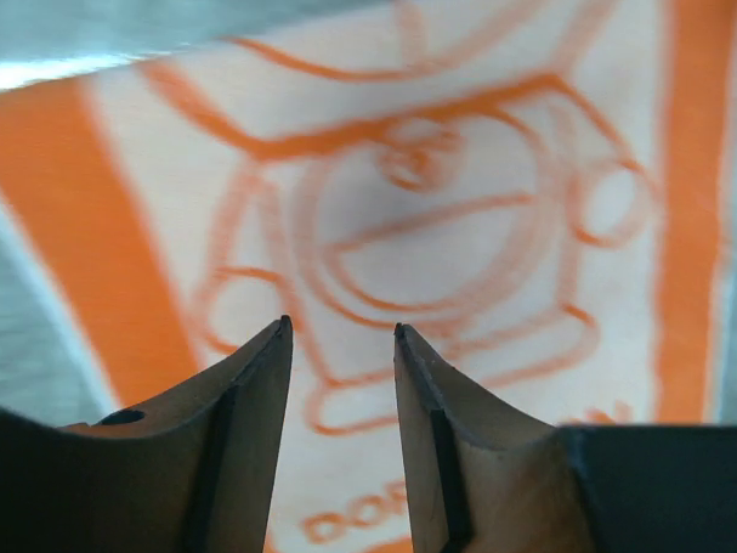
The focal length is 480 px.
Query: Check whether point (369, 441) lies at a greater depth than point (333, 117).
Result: Yes
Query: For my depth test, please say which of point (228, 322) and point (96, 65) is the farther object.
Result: Point (228, 322)
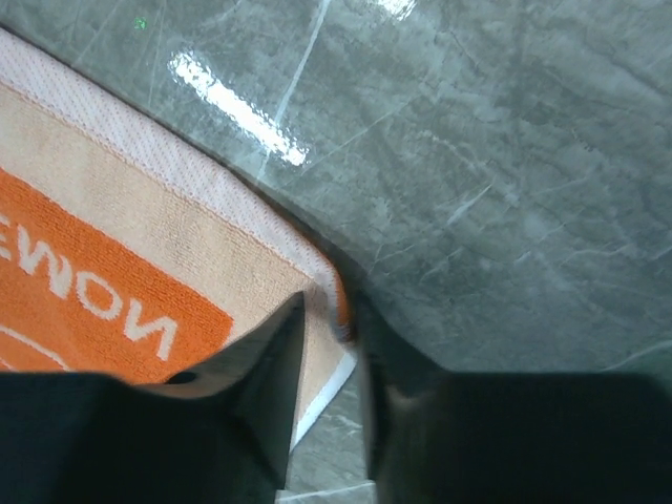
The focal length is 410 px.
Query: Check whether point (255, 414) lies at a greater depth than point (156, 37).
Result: No
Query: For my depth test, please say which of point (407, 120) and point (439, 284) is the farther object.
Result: Point (439, 284)
